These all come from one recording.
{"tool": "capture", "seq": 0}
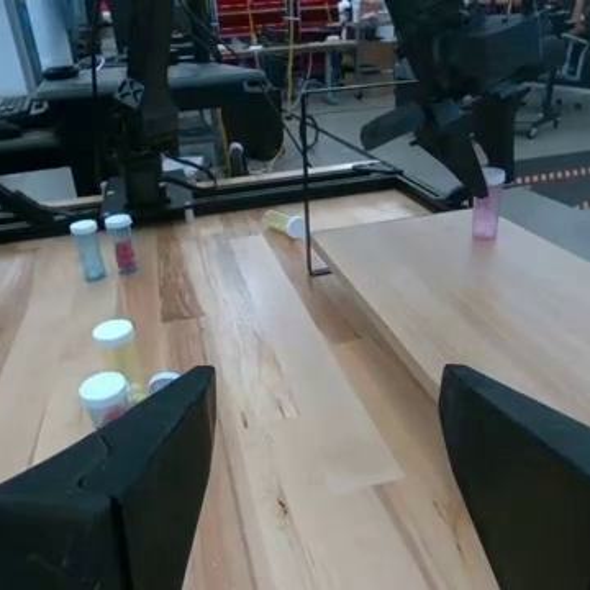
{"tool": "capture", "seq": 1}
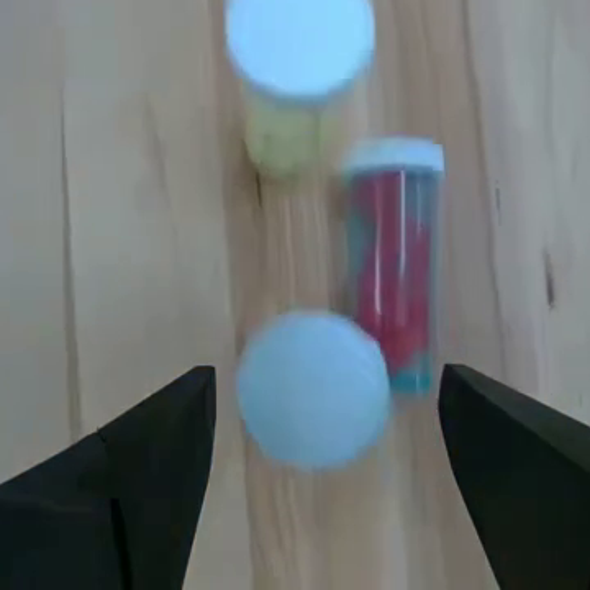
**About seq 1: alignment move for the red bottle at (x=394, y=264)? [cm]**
You'd go 1.8 centimetres right and 1.6 centimetres up.

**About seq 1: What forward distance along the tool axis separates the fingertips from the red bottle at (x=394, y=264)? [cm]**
Roughly 3.4 centimetres.

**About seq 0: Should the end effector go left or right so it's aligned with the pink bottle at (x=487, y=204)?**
Going by the photo, right.

